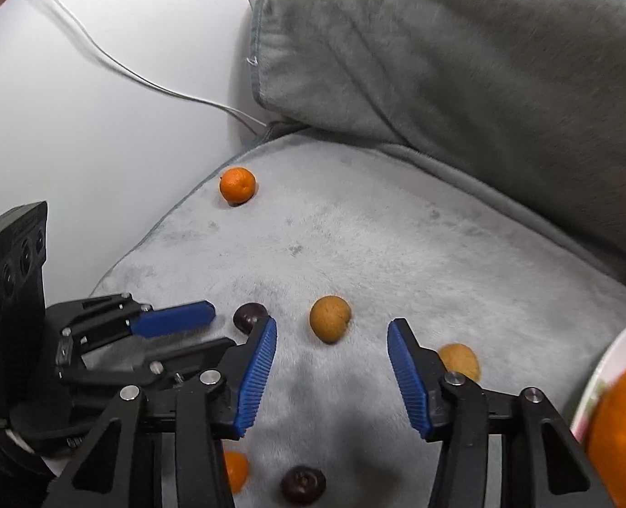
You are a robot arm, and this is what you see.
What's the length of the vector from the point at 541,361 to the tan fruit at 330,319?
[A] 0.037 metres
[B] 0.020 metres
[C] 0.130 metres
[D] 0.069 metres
C
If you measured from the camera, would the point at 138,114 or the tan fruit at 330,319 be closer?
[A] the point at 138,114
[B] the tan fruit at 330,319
B
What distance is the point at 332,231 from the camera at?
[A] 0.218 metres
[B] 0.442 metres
A
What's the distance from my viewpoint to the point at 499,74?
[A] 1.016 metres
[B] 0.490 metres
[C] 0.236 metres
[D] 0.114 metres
D
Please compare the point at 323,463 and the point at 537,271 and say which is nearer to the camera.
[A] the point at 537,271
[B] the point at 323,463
B
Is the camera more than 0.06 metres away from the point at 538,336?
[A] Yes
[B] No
A
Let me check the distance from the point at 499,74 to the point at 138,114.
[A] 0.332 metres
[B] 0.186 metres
A
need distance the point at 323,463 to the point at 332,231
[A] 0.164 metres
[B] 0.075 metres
A
